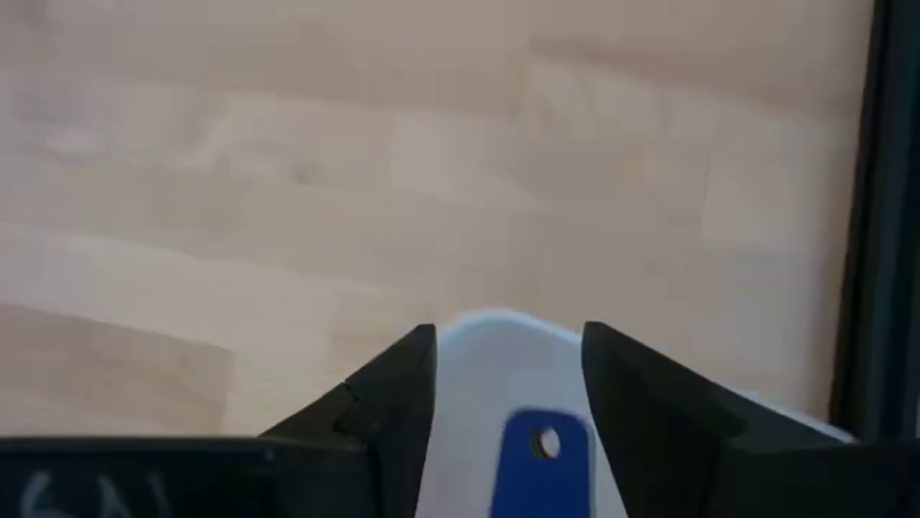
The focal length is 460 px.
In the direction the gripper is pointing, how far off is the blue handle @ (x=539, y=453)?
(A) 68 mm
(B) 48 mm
A
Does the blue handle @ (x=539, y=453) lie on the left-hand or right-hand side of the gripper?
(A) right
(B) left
A
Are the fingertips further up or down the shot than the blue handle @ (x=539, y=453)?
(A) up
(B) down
A
